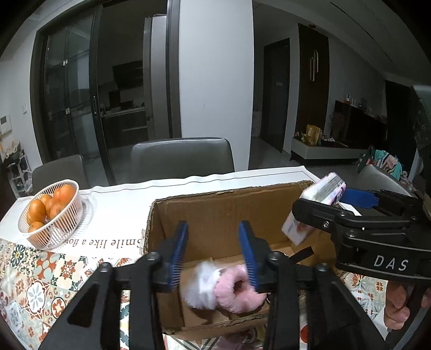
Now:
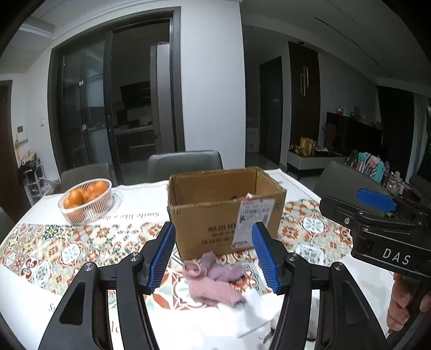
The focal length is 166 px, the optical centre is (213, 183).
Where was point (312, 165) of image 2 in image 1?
[318, 155]
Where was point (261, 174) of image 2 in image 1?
hidden
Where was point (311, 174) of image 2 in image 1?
[317, 164]
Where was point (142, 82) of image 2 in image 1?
[136, 61]
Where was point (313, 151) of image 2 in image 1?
[320, 141]
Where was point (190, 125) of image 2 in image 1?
[188, 106]
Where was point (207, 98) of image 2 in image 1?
[209, 75]
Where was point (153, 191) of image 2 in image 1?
[136, 195]
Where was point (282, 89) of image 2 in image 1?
[289, 73]
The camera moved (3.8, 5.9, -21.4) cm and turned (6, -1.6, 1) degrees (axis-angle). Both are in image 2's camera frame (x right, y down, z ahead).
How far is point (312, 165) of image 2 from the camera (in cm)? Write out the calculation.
Match in image 1: (318, 155)
Lens distortion: too large to triangulate
Depth ≈ 225.3 cm
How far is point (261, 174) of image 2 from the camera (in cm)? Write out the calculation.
Match in image 1: hidden, so can't triangulate
Depth ≈ 41.6 cm
